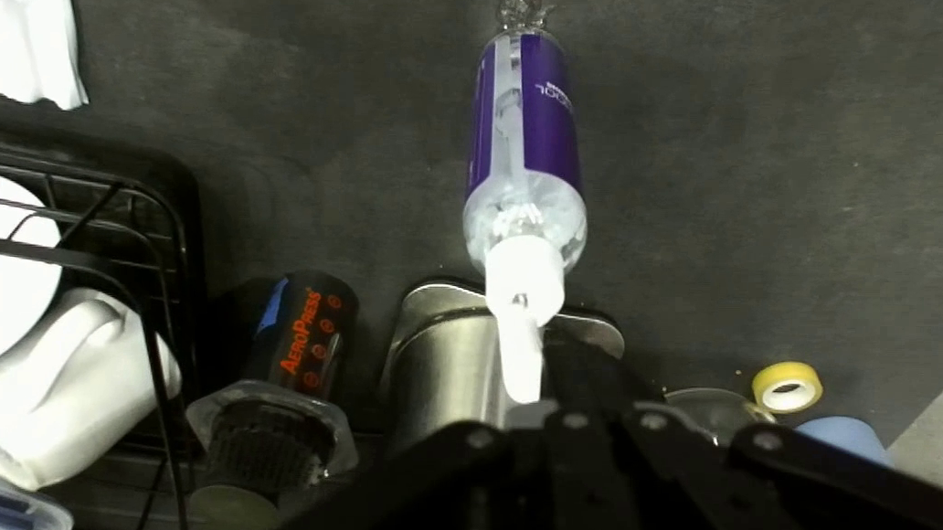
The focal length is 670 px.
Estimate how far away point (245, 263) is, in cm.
47.2
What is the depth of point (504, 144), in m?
0.243
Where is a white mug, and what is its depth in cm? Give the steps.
Pixel: (59, 397)
Endpoints: (17, 344), (111, 447)
Size in the image = sqrt((111 - 17)^2 + (447 - 344)^2) = 139 px
True size ≈ 7.8 cm
Depth = focal length * true size / size in the image = 670 * 7.8 / 139 = 37.6 cm
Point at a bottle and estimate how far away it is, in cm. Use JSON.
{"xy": [523, 206], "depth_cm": 21.8}
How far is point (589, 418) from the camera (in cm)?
12.7
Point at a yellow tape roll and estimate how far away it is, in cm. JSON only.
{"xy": [787, 384], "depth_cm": 49.5}
